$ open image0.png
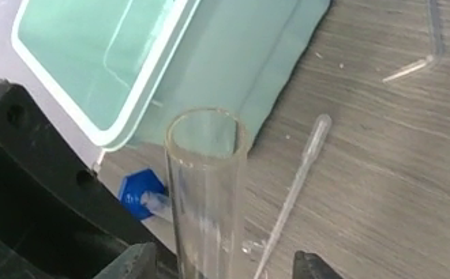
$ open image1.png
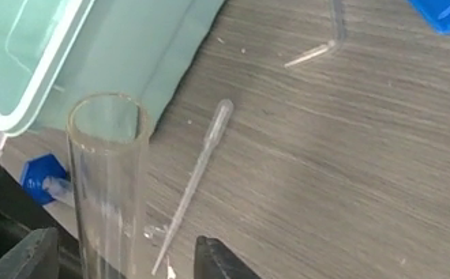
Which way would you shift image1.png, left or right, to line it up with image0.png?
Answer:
Right.
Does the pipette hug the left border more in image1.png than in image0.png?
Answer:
Yes.
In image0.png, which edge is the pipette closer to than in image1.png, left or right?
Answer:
Right.
